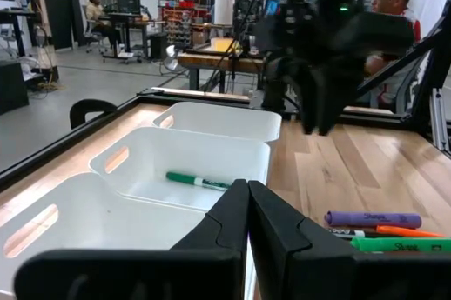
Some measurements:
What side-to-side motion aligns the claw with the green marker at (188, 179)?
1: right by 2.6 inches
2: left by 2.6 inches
2

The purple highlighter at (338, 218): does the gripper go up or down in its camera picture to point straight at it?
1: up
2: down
2

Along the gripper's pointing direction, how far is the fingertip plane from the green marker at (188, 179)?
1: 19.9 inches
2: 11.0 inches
2

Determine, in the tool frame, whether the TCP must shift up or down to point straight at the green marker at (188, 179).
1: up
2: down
2

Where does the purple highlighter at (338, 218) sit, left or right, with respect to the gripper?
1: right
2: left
1

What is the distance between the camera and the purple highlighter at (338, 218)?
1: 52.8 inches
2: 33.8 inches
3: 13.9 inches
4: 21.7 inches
3

